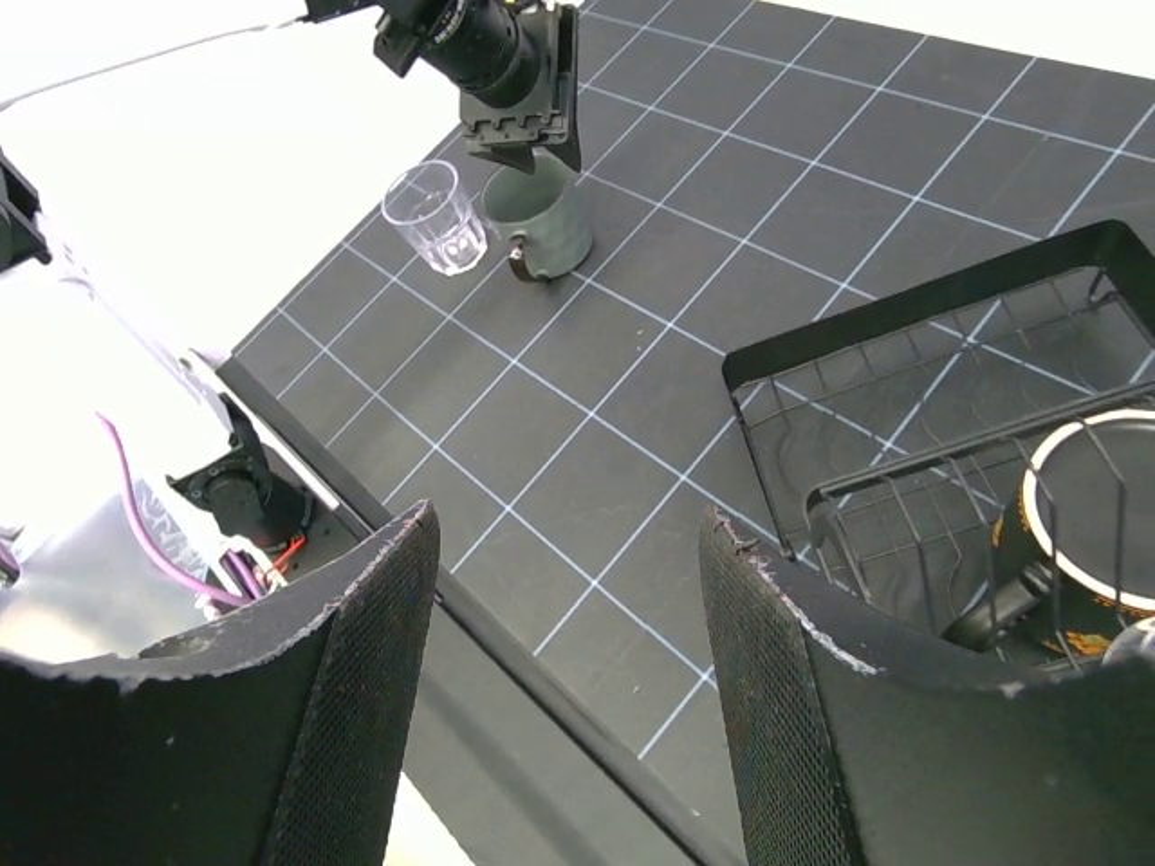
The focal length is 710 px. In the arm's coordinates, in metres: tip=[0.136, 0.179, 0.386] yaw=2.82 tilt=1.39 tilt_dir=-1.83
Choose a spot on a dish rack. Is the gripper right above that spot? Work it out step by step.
Dish rack: pixel (892, 415)
Going straight down, the gripper lands at: (761, 726)
Gap right in the picture: about 0.121 m
Gap up in the picture: about 0.214 m
Picture right, in the arm's axes = (cos(yaw), sin(yaw)) = (cos(2.82), sin(2.82)) = (-0.949, 0.316)
Picture up, in the arm's axes = (-sin(yaw), cos(yaw)) = (-0.316, -0.949)
Move = gap right * picture right + gap up * picture up = 0.121 * (-0.949, 0.316) + 0.214 * (-0.316, -0.949) = (-0.182, -0.165) m
Goal = tip + move = (0.136, 0.179) + (-0.182, -0.165) = (-0.046, 0.014) m
Length of the move = sqrt((-0.182)^2 + (-0.165)^2) = 0.246 m
Lined up (within 0.02 m)? 0.246 >= 0.02, so no
